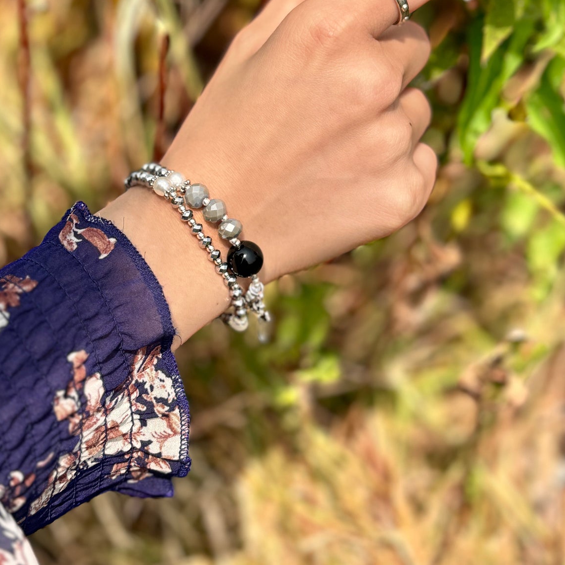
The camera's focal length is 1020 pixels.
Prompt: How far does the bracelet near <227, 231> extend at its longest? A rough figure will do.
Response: Maybe 7cm.

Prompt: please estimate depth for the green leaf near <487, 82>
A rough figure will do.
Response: Around 36cm.

